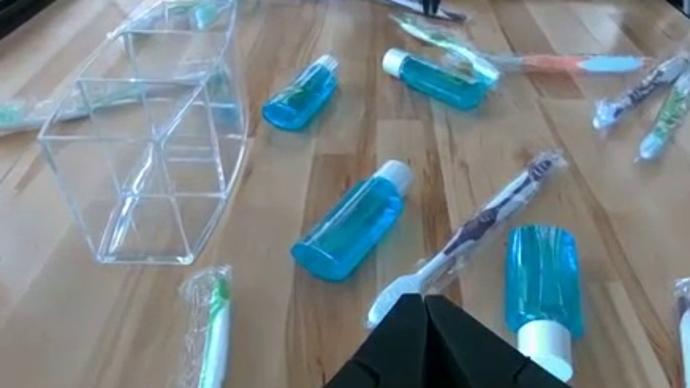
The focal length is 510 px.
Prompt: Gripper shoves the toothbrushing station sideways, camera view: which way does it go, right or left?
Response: Left.

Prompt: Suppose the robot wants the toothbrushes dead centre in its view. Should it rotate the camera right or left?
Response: Left.

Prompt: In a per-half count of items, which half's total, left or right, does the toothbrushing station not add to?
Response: Right.

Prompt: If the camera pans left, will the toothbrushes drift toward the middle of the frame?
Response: Yes.

